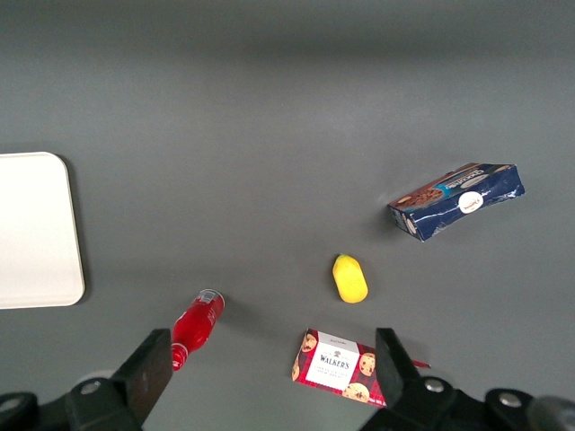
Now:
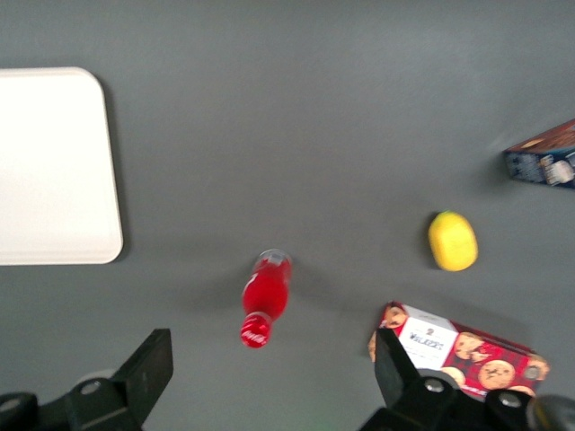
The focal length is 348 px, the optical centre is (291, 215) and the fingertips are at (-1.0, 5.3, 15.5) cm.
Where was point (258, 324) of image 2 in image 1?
[176, 353]
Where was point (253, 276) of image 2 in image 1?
[184, 313]
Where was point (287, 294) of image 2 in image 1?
[211, 327]
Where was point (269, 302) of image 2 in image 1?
[189, 335]
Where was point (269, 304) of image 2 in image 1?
[189, 337]
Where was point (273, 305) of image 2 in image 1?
[193, 338]
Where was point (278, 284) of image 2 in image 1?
[202, 319]
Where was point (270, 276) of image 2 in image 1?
[196, 313]
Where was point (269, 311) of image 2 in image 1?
[188, 342]
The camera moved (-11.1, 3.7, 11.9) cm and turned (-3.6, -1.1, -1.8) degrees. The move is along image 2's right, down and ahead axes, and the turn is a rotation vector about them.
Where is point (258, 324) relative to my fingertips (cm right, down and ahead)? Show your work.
Match in image 1: (176, 353)
Lens distortion: small
With the camera's turn undone = (176, 353) rotated by (3.6, 1.1, 1.8) degrees = (182, 324)
Disparity in x = 182 - 258 = -76 px
Pixels from centre = 182 - 291 = -109 px
Depth = (focal length · move right - pixels from centre · move ahead) / disparity = (348 · (-11.1) - (-109) · 11.9) / (-76) = (-3862.8 - (-1297.1)) / (-76) = -2565.7 / (-76) = 33.8 cm
Right of the camera = (x - centre x) · depth / focal length = (258 - 291) · 33.8 / 348 = -3.2 cm
Down from the camera = (y - centre y) · depth / focal length = (324 - 215) · 33.8 / 348 = 10.6 cm
From the fingertips = (right, down, depth) - fingertips = (-3.2, 10.6, 33.8) - (-1.0, 5.3, 15.5) = (-2.2, 5.3, 18.3) cm
Would the fingertips close on that exact spot? no
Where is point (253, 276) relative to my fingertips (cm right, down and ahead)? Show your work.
Match in image 1: (184, 313)
Lens distortion: small
With the camera's turn undone = (184, 313) rotated by (3.6, 1.1, 1.8) degrees = (190, 286)
Disparity in x = 190 - 253 = -63 px
Pixels from centre = 190 - 291 = -101 px
Depth = (focal length · move right - pixels from centre · move ahead) / disparity = (348 · (-11.1) - (-101) · 11.9) / (-63) = (-3862.8 - (-1201.9)) / (-63) = -2660.9 / (-63) = 42.2 cm
Right of the camera = (x - centre x) · depth / focal length = (253 - 291) · 42.2 / 348 = -4.6 cm
Down from the camera = (y - centre y) · depth / focal length = (276 - 215) · 42.2 / 348 = 7.4 cm
From the fingertips = (right, down, depth) - fingertips = (-4.6, 7.4, 42.2) - (-1.0, 5.3, 15.5) = (-3.6, 2.1, 26.7) cm
Would the fingertips close on that exact spot? no
